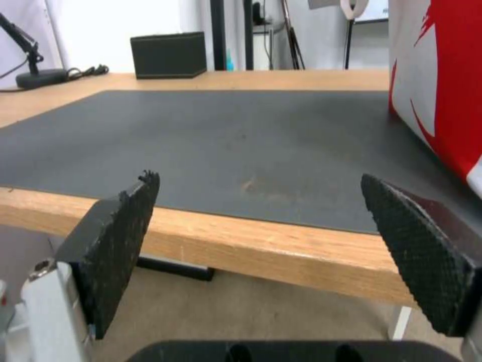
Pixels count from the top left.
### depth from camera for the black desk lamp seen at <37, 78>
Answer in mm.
780 millimeters

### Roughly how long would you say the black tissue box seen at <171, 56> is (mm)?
222 millimeters

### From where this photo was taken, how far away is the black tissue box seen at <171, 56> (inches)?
28.9 inches

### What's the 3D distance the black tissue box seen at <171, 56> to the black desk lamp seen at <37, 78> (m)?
0.444 meters

